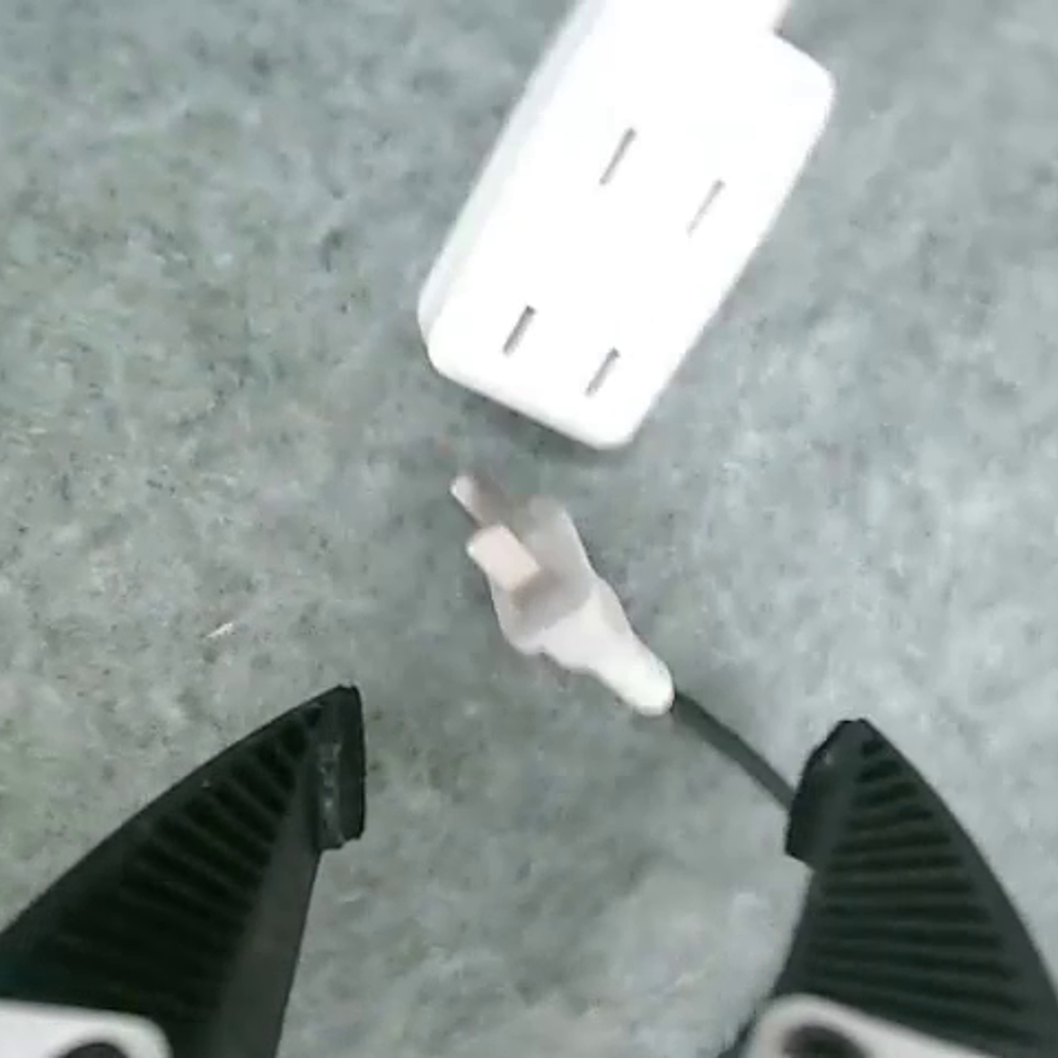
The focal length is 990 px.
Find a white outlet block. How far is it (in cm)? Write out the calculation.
Position in the image: (624, 221)
Edge pixels: (503, 130), (747, 258)
Apparent span = √((747 − 503)² + (258 − 130)²) = 276 px
True span ≈ 3.3 cm
Depth = focal length × true span / apparent span = 990 × 3.3 / 276 = 11.8 cm
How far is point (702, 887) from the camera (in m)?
0.201
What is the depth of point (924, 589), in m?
0.171
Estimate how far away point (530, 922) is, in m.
0.199
